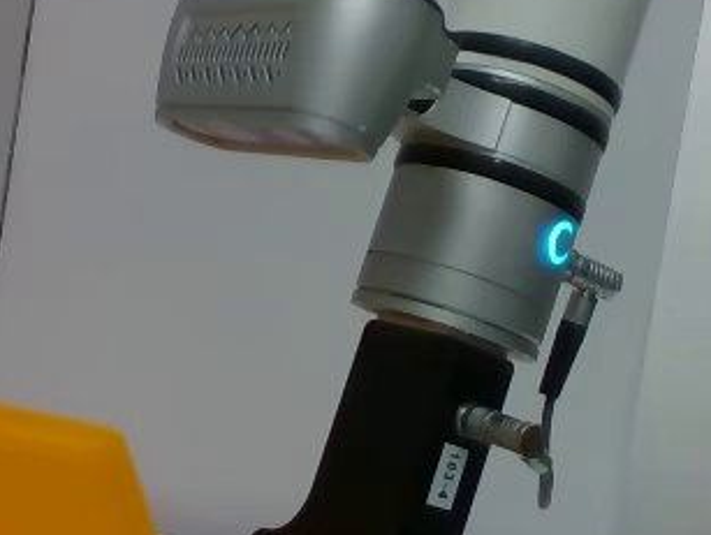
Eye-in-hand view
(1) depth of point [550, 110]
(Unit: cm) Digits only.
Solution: 40.6
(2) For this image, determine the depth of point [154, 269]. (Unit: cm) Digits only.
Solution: 87.2
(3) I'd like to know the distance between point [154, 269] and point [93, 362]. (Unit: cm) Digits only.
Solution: 7.0
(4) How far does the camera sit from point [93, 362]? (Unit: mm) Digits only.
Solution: 880
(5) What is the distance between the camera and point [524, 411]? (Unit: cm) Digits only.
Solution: 82.6
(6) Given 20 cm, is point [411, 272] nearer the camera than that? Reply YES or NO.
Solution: NO
